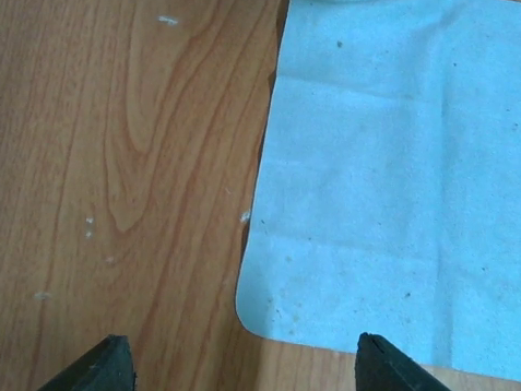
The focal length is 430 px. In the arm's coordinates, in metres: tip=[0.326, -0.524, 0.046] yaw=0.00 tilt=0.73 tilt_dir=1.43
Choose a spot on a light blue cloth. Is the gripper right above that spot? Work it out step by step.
Light blue cloth: pixel (422, 210)
Spot straight below the gripper: (231, 355)
Gap right in the picture ≈ 0.064 m
Gap up in the picture ≈ 0.045 m
Picture right, in the arm's axes = (cos(yaw), sin(yaw)) = (cos(0.00), sin(0.00)) = (1.000, 0.000)
Picture up, in the arm's axes = (-sin(yaw), cos(yaw)) = (0.000, 1.000)
Move = gap right × picture right + gap up × picture up = 0.064 × (1.000, 0.000) + 0.045 × (0.000, 1.000) = (0.064, 0.045) m
Goal = tip + move = (0.326, -0.524) + (0.064, 0.045) = (0.390, -0.479) m
Distance to move = √(0.064² + 0.045²) = 0.078 m
Lined up (within 0.02 m)? 0.078 ≥ 0.02, so no
